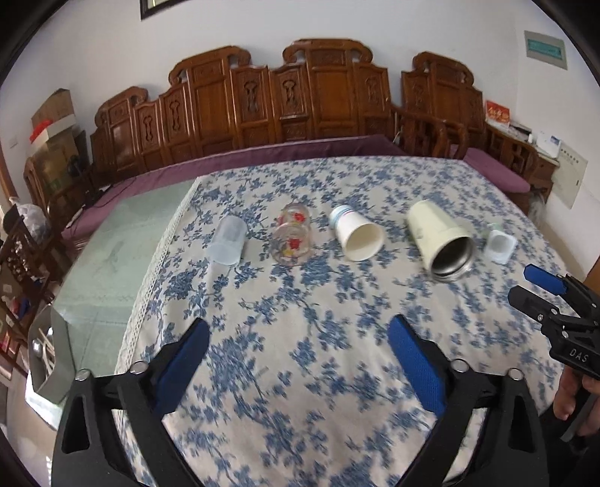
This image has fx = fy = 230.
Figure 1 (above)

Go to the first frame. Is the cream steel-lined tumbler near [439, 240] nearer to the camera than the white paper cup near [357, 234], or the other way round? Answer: The cream steel-lined tumbler
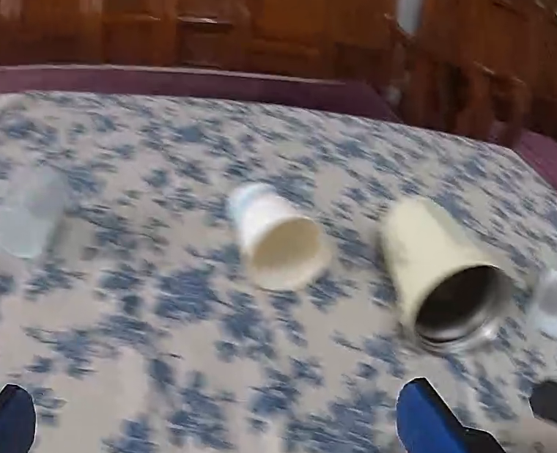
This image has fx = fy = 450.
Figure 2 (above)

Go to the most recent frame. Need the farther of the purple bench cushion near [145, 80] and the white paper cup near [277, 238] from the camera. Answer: The purple bench cushion
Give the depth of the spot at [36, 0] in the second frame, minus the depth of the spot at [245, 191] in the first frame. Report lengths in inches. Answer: 21.5in
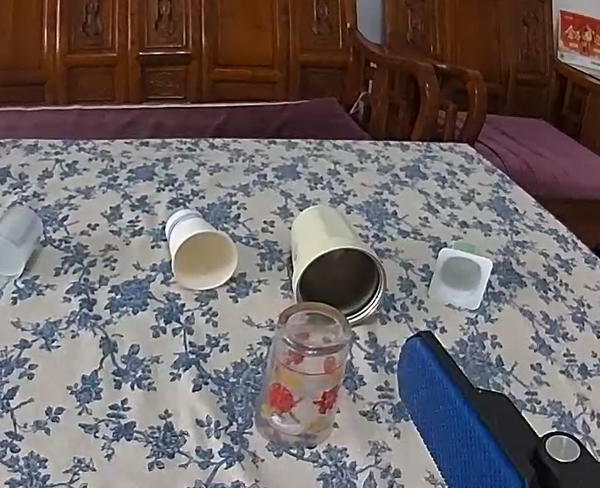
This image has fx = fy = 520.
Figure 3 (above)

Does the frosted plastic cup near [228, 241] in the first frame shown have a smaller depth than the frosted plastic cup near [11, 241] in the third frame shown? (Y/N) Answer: Y
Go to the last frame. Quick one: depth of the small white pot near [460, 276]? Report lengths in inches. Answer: 22.6in
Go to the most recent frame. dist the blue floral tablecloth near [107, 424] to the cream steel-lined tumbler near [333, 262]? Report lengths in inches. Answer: 10.6in
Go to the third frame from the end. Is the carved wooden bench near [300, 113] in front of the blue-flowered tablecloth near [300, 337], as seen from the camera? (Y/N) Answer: N
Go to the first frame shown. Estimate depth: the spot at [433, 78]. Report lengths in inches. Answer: 37.7in
